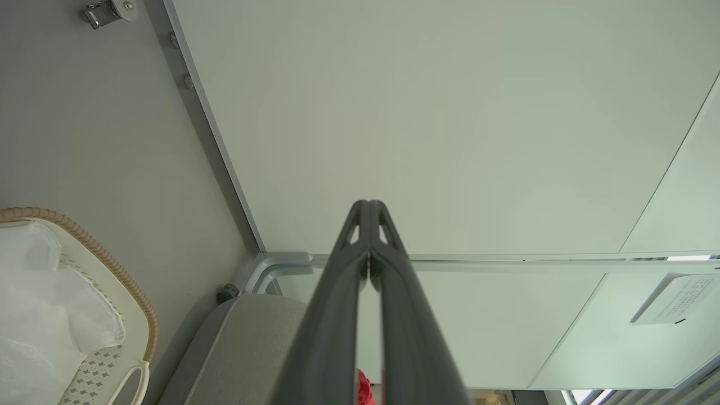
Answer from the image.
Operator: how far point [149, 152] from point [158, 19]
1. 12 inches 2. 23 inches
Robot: 1
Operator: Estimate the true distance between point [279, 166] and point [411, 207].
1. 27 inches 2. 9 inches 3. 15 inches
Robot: 3
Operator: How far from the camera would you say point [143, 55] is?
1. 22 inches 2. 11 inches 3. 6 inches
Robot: 1
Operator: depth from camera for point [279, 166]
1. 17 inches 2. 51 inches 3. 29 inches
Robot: 3
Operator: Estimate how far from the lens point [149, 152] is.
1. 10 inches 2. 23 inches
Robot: 2
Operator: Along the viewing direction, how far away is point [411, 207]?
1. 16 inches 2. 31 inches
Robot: 2
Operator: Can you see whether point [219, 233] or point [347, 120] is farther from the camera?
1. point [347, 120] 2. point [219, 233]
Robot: 2
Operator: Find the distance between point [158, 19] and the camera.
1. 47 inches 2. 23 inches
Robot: 2
